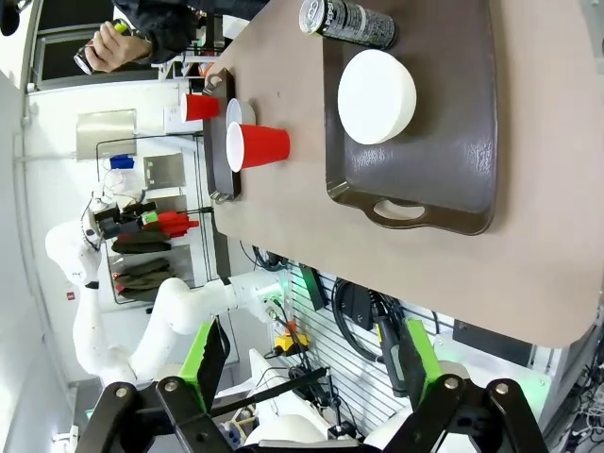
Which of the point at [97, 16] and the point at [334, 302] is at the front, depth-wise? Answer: The point at [334, 302] is closer to the camera.
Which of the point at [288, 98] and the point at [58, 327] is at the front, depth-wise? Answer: The point at [288, 98] is closer to the camera.
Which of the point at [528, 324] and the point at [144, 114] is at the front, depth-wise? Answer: The point at [528, 324] is closer to the camera.
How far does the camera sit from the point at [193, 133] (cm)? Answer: Around 429 cm.
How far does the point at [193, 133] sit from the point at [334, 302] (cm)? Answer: Looks like 409 cm.
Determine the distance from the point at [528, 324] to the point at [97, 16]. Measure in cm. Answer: My estimate is 537 cm.
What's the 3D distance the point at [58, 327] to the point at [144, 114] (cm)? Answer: Best guess: 320 cm.
